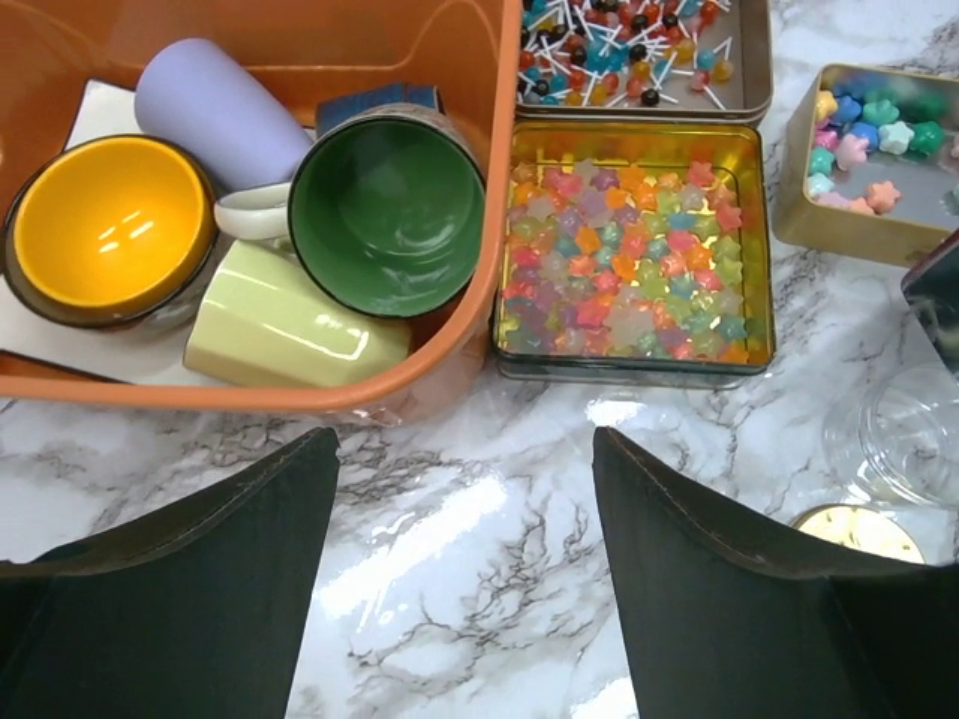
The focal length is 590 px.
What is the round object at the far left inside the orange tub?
A yellow bowl with a dark outside
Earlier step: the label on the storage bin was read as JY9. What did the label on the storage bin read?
The storage bin's label read JY9.
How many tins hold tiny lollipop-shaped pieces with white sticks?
Just one
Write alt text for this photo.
A robot gripper hovers over a marbled surface with an orange tub of cups and a bowl, beside tins of small colourful pieces.
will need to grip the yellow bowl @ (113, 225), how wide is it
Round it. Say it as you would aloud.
four inches
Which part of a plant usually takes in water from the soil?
The roots
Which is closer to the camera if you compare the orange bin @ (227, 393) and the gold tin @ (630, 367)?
the orange bin
